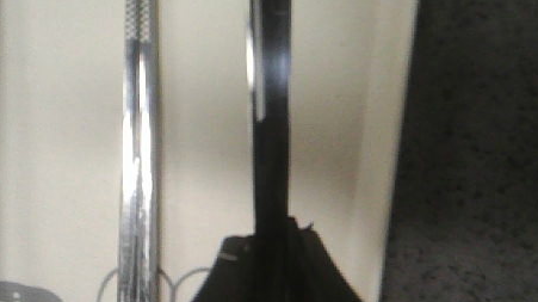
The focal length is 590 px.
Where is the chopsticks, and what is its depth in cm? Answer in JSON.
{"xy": [141, 146], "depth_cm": 18.1}
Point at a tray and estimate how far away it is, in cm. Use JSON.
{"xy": [403, 61], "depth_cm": 17.5}
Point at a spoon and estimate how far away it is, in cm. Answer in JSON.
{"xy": [269, 25], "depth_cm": 11.3}
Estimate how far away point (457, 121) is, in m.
0.178
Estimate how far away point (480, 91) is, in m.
0.176
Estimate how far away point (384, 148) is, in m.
0.172
